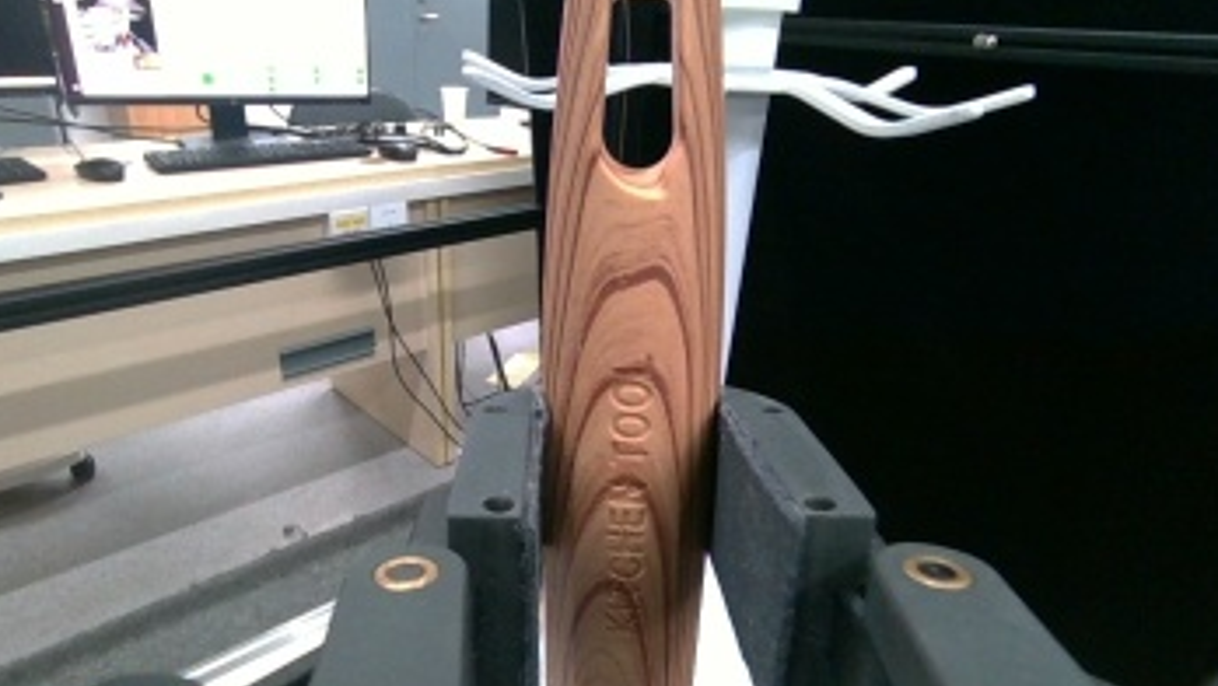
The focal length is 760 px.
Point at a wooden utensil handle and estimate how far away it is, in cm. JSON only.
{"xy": [635, 239], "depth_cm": 9.1}
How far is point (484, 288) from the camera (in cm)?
168.8
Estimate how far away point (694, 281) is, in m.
0.093
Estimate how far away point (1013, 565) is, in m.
1.066
